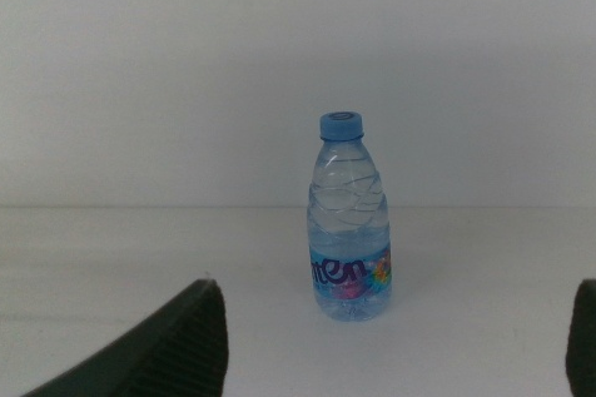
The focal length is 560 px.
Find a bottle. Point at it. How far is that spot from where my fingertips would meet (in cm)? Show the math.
Where the fingertips would meet: pixel (395, 327), depth ≈ 11.9 cm
Bottle: pixel (347, 209), depth ≈ 42.4 cm
Ahead = object depth − fingertip depth = 42.4 − 11.9 = 30.5 cm
Right of the fingertips ≈ -1.7 cm
Down from the fingertips ≈ -0.6 cm
Total distance = √(ahead² + right² + down²) = √(30.5² + (-1.7)² + (-0.6)²) = 30.6 cm
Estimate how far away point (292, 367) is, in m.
0.408
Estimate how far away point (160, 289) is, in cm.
51.5
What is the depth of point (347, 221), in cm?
42.6
